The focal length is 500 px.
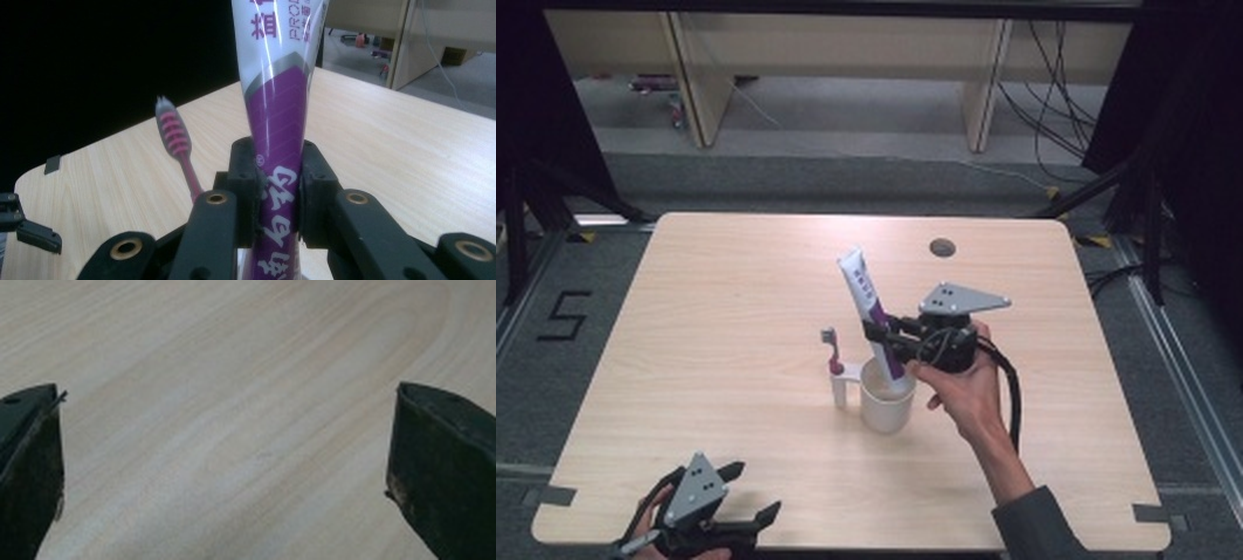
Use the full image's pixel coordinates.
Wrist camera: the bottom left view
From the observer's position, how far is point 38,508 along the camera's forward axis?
8.1cm

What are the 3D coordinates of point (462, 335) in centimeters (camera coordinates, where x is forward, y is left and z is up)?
(19.0, -7.8, 3.1)

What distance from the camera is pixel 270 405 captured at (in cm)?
16.1

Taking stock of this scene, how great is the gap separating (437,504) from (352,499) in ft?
0.193

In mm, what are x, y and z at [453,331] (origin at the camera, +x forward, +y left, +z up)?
(191, -75, 33)

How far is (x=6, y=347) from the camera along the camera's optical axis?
157 mm

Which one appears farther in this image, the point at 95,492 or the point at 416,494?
the point at 95,492

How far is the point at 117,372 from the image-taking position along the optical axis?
15.8 cm

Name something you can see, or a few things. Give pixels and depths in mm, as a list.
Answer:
- pale wooden table (196,334): 172 mm

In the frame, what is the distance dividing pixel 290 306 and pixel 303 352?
22 mm

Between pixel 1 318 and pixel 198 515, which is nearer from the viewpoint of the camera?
pixel 198 515

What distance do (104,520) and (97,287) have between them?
89 millimetres

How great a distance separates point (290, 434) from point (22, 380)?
3.41 inches

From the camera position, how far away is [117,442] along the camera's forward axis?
0.146 m

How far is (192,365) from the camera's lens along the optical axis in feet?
0.539

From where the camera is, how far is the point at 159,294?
0.180m

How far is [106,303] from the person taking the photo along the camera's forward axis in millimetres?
173

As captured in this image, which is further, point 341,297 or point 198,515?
point 341,297
